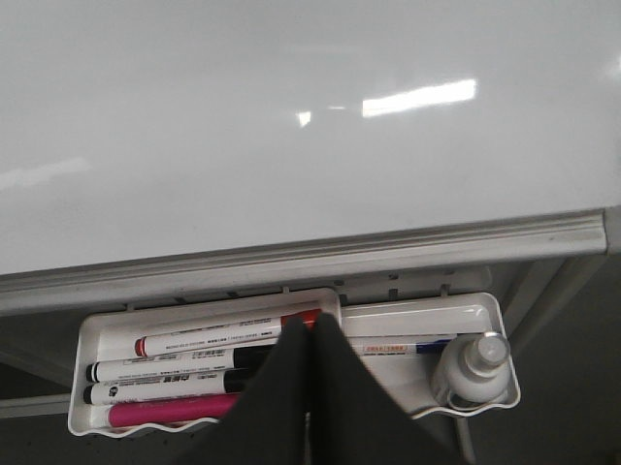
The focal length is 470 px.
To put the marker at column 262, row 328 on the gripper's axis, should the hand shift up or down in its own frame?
Down.
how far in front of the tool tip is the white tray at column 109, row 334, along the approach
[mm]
222 millimetres.
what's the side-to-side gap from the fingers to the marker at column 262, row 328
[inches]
Left 1.4 inches.
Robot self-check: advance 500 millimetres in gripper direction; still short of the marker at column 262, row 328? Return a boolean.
False
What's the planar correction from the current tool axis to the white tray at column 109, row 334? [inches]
Left 6.2 inches, then down 5.6 inches.
